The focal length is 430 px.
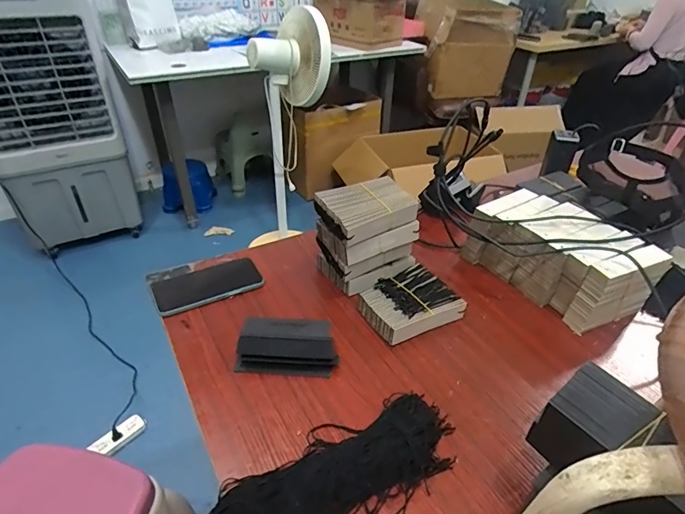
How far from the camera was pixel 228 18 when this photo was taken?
2163 mm

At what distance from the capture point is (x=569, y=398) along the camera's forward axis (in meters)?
0.380

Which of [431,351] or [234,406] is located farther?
[431,351]

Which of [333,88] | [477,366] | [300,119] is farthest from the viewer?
[333,88]

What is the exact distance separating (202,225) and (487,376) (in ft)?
6.340

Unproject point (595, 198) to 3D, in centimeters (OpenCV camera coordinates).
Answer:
(47.3, -11.0, 80.5)

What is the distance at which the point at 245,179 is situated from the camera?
243.5 cm

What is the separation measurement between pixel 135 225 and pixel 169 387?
1.118 metres

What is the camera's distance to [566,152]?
929 mm

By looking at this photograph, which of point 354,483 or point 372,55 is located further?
point 372,55

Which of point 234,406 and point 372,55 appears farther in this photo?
point 372,55

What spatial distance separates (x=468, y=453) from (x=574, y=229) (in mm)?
387

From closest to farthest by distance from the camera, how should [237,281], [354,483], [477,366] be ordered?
[354,483] < [477,366] < [237,281]

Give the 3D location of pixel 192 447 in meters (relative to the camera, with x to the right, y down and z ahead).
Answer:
(-0.427, 0.540, 1.222)

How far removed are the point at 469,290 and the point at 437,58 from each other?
6.382 ft

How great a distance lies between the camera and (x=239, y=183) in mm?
2326

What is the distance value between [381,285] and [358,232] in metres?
0.097

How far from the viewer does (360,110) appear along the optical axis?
2159mm

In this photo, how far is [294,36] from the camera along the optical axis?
1505 mm

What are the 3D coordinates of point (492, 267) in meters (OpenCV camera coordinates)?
(0.260, 0.018, 0.744)

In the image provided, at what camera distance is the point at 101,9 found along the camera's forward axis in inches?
69.41

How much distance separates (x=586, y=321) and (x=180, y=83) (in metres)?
1.678

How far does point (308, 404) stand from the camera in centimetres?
52.3
